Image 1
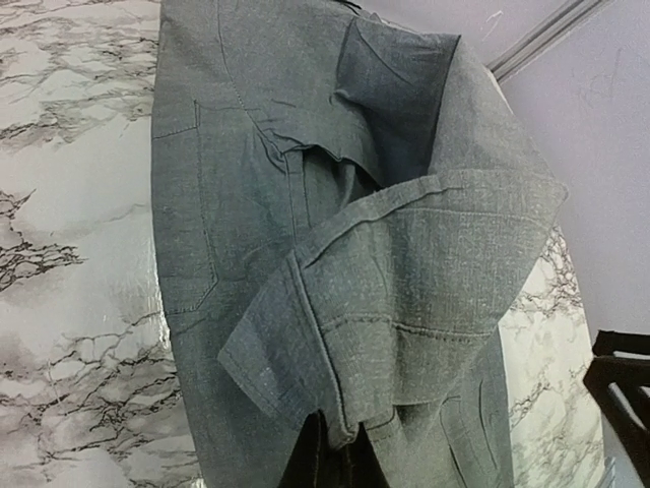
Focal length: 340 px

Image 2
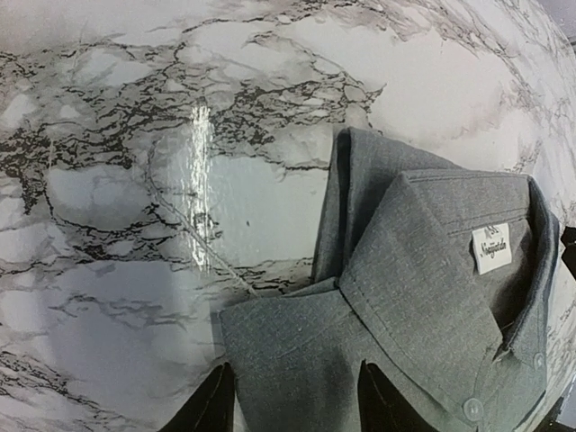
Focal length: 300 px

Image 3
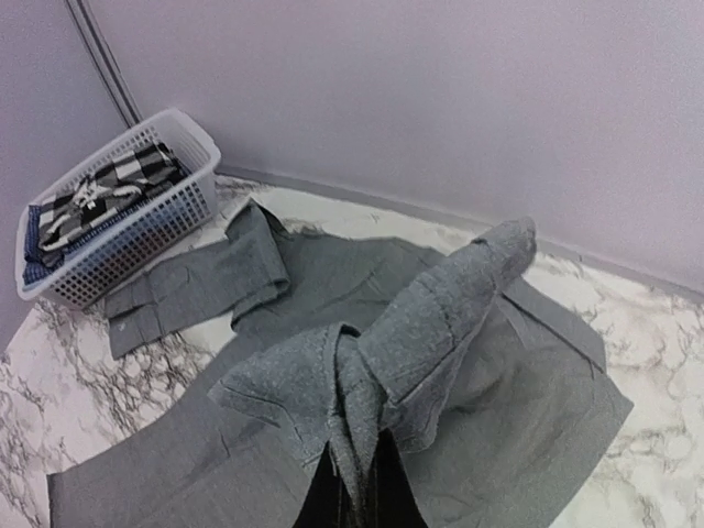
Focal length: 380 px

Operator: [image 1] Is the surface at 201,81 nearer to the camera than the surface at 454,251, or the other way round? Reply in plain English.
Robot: Pretty sure it's the surface at 454,251.
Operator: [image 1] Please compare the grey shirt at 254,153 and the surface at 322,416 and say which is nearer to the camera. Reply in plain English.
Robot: Going with the surface at 322,416.
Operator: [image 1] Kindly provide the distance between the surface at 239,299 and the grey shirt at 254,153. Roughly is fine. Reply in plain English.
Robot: Best guess: 0.10m.
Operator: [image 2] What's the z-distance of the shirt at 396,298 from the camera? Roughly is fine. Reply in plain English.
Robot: Depth: 0.11m.
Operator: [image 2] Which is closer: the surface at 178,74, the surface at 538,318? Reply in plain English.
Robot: It's the surface at 178,74.
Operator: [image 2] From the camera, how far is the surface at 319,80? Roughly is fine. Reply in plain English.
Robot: Looks like 0.13m.
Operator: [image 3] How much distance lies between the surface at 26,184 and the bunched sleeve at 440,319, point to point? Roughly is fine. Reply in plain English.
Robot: Somewhere around 0.72m.
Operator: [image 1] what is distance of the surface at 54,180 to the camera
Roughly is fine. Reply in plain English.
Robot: Looks like 0.16m.
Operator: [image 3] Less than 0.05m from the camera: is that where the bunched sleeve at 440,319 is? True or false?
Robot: False
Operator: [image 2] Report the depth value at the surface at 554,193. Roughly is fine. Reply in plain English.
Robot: 0.25m, roughly.
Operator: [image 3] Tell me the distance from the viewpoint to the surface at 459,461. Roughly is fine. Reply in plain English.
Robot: Close to 0.31m.
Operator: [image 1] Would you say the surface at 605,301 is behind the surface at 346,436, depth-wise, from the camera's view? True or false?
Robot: True
